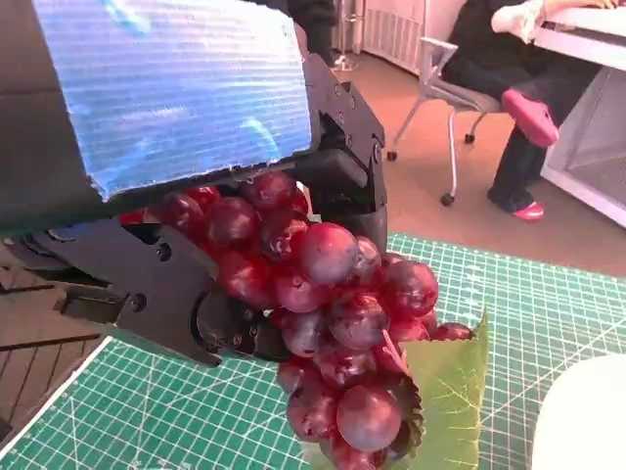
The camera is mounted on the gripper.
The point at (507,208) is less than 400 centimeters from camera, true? Yes.
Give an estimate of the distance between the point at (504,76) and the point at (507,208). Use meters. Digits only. 0.593
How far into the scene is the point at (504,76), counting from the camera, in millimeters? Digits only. 1561
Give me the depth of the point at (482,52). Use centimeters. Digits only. 160.4
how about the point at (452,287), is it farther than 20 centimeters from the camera Yes.
